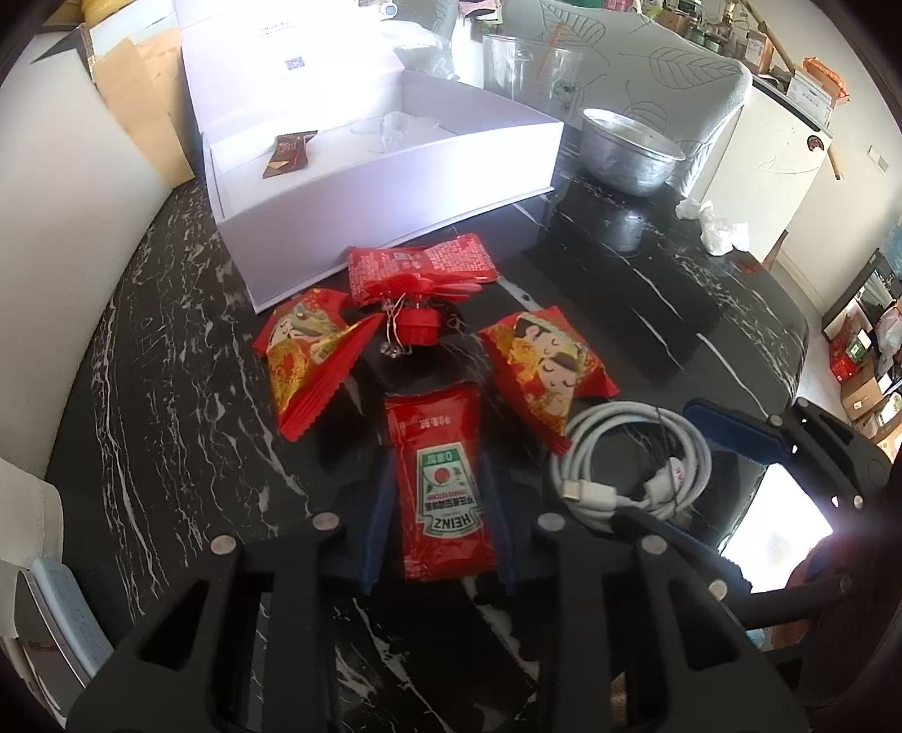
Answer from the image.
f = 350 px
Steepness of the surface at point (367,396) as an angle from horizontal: 0 deg
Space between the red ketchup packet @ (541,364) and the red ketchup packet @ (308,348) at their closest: 35 mm
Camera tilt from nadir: 30 deg
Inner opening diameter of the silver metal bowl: 90 mm
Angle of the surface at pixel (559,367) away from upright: 79 deg
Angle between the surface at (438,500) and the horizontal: 11 deg
